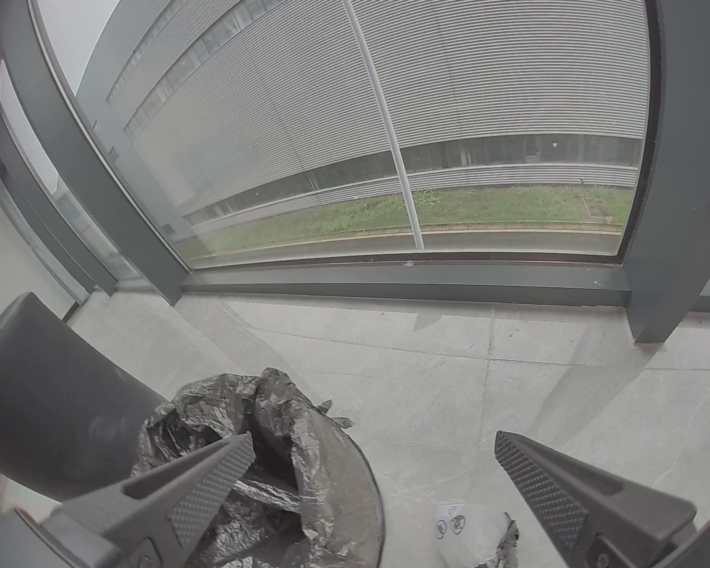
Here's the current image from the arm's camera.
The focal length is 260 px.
Operator: How far away from the viewer does pixel (473, 95) sit?
Robot: 0.288 meters
Operator: farther from camera: pixel (515, 499) than pixel (364, 205)? (Y/N)
Robot: N
Operator: Give me the depth of pixel (169, 313).
Robot: 0.911 meters
Operator: does the camera sit more than 0.6 meters from pixel (248, 287)
(Y/N)
Robot: Y
Operator: Kindly provide the distance between pixel (515, 499) and pixel (430, 295).
Robot: 0.361 meters
Operator: Find the distance between pixel (430, 295) and the camera.
Robot: 0.481 meters
